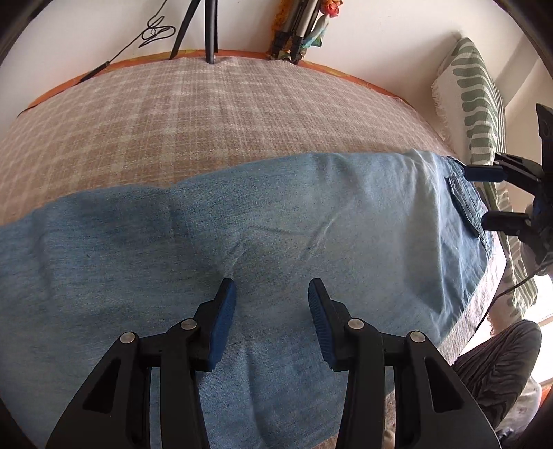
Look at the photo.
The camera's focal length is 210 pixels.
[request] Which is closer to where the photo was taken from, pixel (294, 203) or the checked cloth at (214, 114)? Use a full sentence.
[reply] Of the checked cloth at (214, 114) and pixel (294, 203), the one nearer the lens is pixel (294, 203).
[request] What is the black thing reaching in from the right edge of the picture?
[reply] It looks like part of another robot gripper, with dark fingers pointing to the left.
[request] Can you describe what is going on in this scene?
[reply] A large piece of blue fabric is spread over a rounded surface with a brownish woven pattern. Black gripper fingers are in front of it, with more black fingers at the right near the fabric's far end. Thin black legs or stands and a few colourful items are at the far edge.
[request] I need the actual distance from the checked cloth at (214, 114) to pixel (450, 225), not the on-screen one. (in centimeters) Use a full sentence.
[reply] The distance of the checked cloth at (214, 114) from pixel (450, 225) is about 32 centimetres.
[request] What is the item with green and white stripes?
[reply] It is a piece of striped fabric, possibly a cushion or a folded cloth.
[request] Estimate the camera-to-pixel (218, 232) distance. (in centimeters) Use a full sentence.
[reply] Measured from the camera, pixel (218, 232) is 12 centimetres away.
